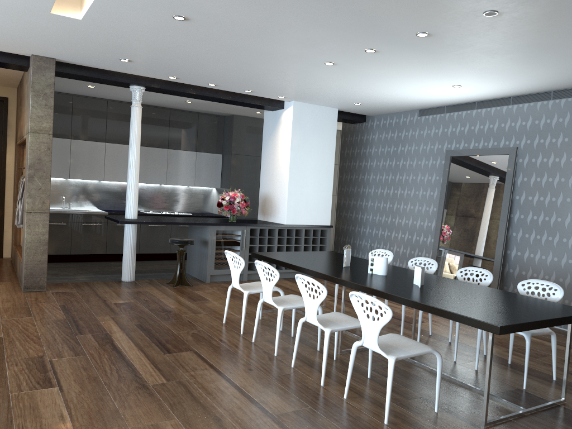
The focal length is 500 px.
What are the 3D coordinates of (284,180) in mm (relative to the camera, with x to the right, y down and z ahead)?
(-33, -573, 8394)

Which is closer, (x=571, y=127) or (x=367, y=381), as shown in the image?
(x=367, y=381)

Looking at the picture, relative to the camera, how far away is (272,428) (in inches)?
123

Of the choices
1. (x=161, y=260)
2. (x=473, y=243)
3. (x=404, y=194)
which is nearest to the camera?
(x=473, y=243)

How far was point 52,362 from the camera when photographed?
3.99 metres

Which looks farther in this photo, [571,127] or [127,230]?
[127,230]

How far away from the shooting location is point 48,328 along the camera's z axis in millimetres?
4892

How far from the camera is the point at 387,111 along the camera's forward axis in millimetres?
8662

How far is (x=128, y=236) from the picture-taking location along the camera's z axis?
24.2 ft

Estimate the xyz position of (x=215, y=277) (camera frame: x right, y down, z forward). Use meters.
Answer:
(-1.11, 1.00, 7.84)

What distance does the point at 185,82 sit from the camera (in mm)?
7320

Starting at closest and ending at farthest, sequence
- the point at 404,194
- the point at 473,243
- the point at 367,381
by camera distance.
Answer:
the point at 367,381 → the point at 473,243 → the point at 404,194

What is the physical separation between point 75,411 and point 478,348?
10.9 feet

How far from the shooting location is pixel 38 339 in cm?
454

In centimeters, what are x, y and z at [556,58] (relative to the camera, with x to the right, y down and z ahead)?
(272, -157, 499)

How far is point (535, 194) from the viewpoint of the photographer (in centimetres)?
650

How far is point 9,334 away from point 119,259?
457 centimetres

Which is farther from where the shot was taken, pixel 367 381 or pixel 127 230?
pixel 127 230

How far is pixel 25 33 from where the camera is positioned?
5287 millimetres

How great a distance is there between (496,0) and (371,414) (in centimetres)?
312

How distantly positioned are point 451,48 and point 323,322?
9.66ft

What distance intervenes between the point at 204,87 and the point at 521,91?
178 inches

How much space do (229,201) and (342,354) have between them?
3924 mm
